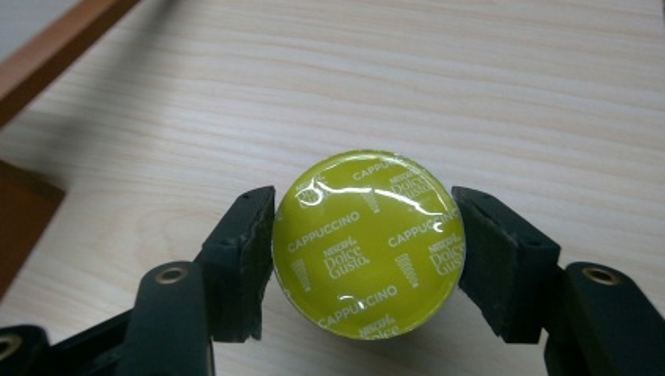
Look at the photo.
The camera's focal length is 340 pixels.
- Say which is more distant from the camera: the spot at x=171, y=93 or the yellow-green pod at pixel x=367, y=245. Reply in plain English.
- The spot at x=171, y=93 lies farther out.
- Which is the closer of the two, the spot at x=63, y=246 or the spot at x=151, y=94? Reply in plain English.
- The spot at x=63, y=246 is the nearer one.
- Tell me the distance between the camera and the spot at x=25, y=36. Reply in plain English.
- Estimated at 210 millimeters.
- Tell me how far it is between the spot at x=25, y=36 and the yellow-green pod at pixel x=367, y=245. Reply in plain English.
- Approximately 258 millimeters.
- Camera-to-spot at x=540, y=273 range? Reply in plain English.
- Roughly 67 millimeters from the viewpoint.
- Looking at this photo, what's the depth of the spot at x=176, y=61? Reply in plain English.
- Roughly 193 millimeters from the viewpoint.
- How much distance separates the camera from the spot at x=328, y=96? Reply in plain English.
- About 174 millimeters.
